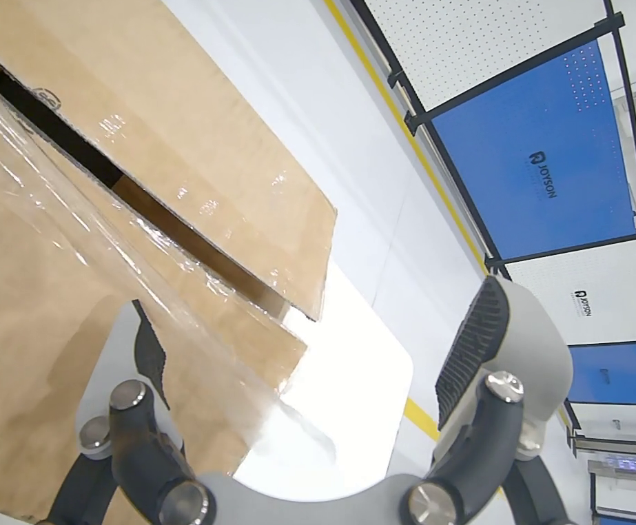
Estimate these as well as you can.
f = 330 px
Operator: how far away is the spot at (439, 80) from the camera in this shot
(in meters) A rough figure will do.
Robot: 2.0 m
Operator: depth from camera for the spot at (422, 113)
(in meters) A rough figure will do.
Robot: 2.2 m
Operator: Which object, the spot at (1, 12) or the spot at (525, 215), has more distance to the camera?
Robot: the spot at (525, 215)
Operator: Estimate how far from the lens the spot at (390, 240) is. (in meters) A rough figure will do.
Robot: 1.8 m
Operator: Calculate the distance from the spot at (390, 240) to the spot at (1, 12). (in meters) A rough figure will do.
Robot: 1.7 m
